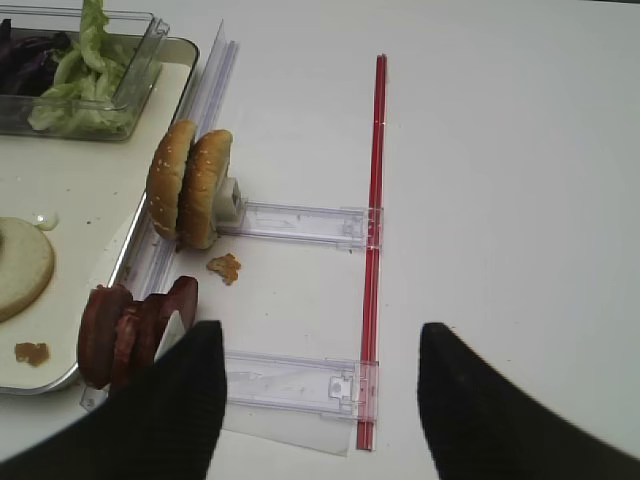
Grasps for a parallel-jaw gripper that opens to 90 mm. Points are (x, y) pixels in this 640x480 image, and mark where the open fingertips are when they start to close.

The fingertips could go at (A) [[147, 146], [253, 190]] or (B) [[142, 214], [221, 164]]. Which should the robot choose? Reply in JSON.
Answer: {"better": "A", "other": "slips"}

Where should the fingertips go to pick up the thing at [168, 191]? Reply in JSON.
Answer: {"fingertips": [[145, 167], [238, 182]]}

